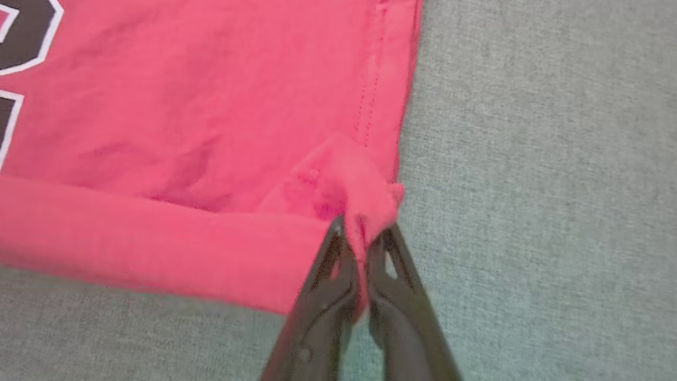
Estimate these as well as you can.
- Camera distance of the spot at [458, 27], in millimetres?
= 182
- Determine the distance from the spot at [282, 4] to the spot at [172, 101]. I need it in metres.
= 0.061
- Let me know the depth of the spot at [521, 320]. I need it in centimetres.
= 15.2
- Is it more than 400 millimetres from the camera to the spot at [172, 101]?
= no
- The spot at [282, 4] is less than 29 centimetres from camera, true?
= yes
